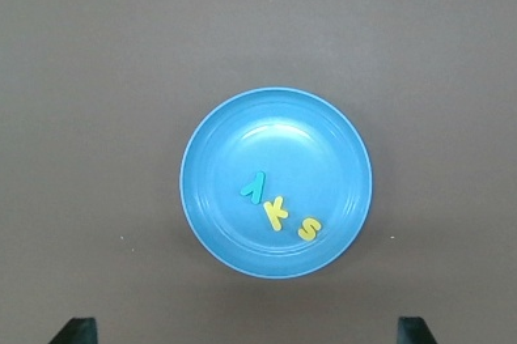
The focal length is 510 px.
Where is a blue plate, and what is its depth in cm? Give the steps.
Pixel: (251, 137)
Opposite edges: (179, 183), (372, 183)
Span in the image = 372 - 179 = 193 px
True span ~ 19.8 cm
Distance = focal length * true span / span in the image = 510 * 19.8 / 193 = 52.3 cm
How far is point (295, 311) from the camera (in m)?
0.55
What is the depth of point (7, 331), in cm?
56.2
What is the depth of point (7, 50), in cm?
55.5
